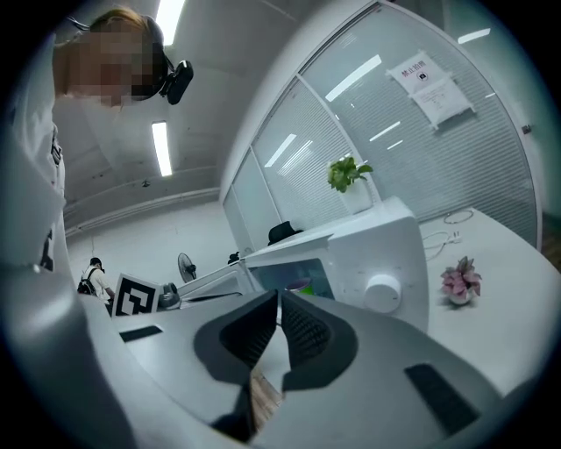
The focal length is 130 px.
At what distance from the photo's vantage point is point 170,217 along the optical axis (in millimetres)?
2837

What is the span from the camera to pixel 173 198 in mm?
2673

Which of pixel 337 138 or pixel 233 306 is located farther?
pixel 337 138

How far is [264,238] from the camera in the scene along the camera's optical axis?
212.1cm

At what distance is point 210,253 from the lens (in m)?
3.087

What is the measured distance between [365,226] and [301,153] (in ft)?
4.060

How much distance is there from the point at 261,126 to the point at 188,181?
2800mm

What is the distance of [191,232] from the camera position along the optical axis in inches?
117.91

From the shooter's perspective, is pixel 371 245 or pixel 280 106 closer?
pixel 371 245

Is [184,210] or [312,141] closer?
[312,141]

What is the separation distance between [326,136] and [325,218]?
705mm

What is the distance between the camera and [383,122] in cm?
59.6

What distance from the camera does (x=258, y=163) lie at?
1.691 metres

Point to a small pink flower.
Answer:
(460, 281)

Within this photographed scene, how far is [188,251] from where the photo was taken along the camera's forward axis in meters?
2.867

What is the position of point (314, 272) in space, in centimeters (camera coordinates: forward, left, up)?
(27.5, -6.8, -10.3)

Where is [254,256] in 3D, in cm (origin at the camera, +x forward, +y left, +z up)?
(34.8, 7.7, -8.5)

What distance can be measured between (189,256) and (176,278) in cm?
64.0

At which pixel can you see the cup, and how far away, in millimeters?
(300, 287), 300 millimeters
